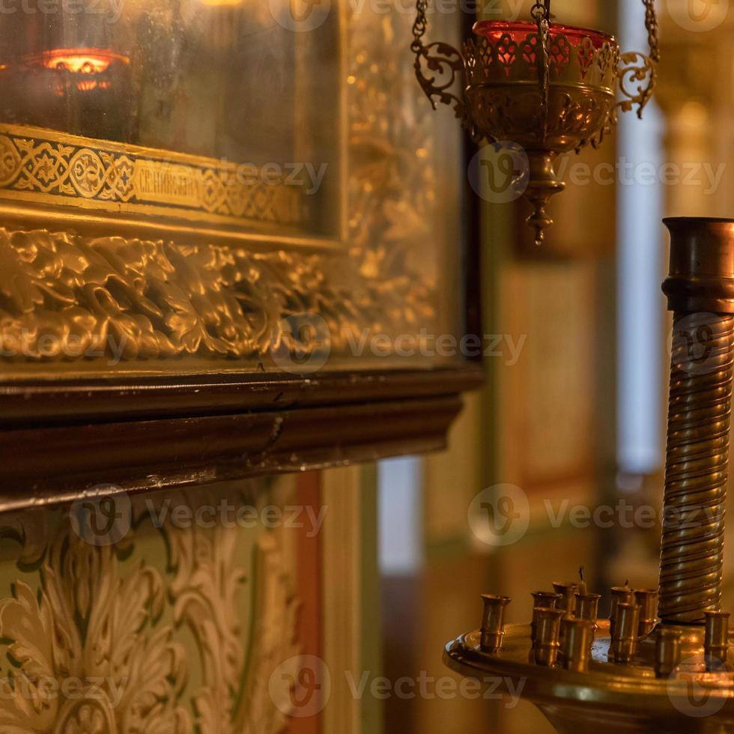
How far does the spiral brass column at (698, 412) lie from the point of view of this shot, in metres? 1.176 metres
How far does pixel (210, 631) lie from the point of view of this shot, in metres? 1.478 metres
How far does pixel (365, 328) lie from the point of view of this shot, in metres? 1.476 metres
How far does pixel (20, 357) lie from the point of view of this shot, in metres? 1.115 metres
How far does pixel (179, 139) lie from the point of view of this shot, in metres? 1.305 metres
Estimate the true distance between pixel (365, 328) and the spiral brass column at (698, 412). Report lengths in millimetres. 371 millimetres
